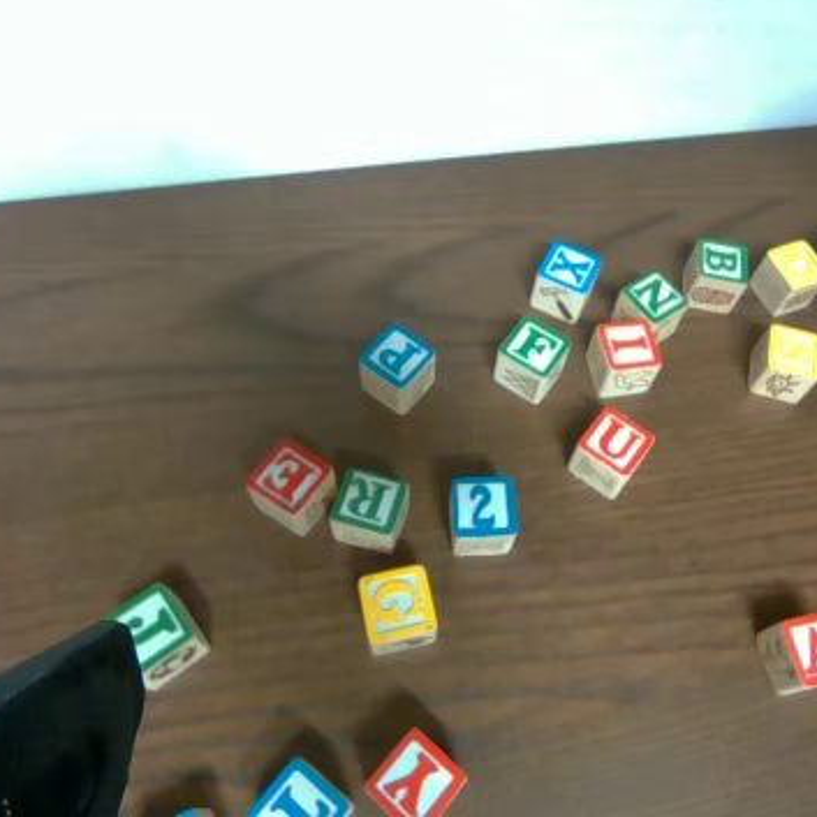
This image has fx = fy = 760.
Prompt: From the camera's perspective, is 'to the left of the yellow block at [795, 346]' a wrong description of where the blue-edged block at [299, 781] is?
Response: no

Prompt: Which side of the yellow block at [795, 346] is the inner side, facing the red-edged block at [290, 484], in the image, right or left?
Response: left

